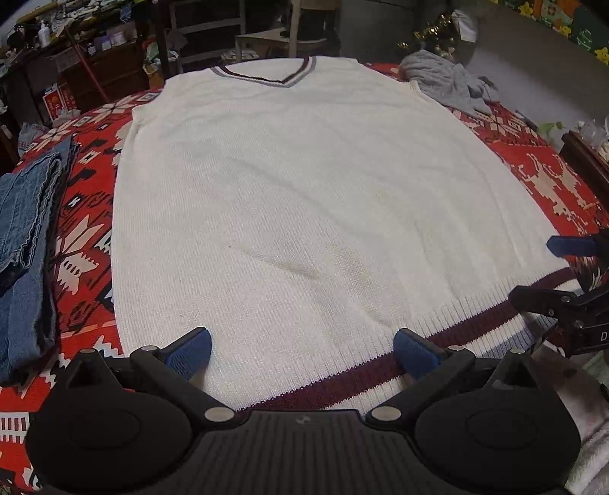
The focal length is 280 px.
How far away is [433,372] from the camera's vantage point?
7.9cm

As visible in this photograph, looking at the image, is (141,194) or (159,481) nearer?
(159,481)

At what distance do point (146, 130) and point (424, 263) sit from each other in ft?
1.061

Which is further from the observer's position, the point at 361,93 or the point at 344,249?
the point at 361,93

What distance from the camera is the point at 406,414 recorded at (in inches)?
2.38

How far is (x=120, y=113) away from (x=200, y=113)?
0.581ft

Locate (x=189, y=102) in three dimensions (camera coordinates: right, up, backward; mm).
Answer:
(-152, 217, -308)

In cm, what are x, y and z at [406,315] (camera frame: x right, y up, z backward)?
(6.1, -2.9, -15.9)

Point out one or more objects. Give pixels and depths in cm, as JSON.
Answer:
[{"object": "white vest", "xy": [304, 213], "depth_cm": 19.6}, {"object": "firmer ribbed hem", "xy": [475, 324], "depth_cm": 15.7}]

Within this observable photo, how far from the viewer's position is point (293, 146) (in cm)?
24.9

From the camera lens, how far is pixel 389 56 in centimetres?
134.1

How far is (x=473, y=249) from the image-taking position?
18.8 centimetres

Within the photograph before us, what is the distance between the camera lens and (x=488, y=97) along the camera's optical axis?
1.334 ft

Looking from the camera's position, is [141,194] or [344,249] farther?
[141,194]

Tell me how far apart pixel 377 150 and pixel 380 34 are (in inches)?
63.53

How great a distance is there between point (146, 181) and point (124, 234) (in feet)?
0.205

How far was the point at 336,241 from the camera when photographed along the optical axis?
0.603 ft

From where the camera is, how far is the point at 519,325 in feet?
0.516
